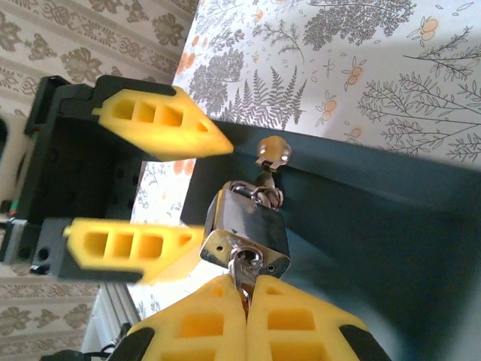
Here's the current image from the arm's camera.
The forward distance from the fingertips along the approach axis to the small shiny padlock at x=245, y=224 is 19mm.
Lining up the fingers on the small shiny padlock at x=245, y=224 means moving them 0mm left and 13mm up.
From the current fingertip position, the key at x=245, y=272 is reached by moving 0mm left, 6mm up and 2mm forward.
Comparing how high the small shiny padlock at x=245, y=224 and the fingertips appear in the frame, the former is higher.
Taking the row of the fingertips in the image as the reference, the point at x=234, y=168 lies above it.
